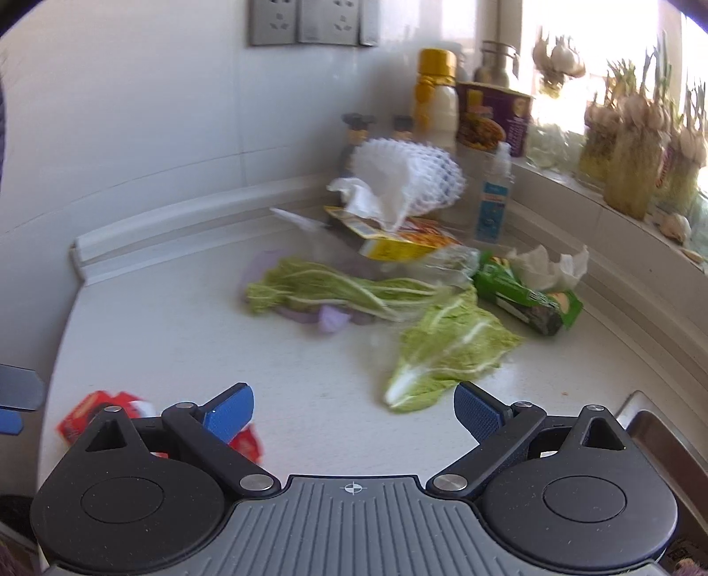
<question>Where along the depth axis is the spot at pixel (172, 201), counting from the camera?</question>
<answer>From where the picture was taken, the spot at pixel (172, 201) is about 34.2 cm away.</answer>
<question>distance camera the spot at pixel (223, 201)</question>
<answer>The photo places the spot at pixel (223, 201) at a depth of 36.7 cm.</answer>
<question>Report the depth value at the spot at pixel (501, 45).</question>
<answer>The camera is separated from the spot at pixel (501, 45) by 32.2 cm.</answer>
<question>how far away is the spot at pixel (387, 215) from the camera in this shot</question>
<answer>The spot at pixel (387, 215) has a depth from the camera of 27.0 cm.</answer>
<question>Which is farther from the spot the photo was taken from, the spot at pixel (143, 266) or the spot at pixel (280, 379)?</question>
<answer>Comparing the spot at pixel (143, 266) with the spot at pixel (280, 379), the object at greater depth is the spot at pixel (143, 266).</answer>
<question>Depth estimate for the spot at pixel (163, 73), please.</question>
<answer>From the lens, the spot at pixel (163, 73) is about 24.8 cm away.</answer>
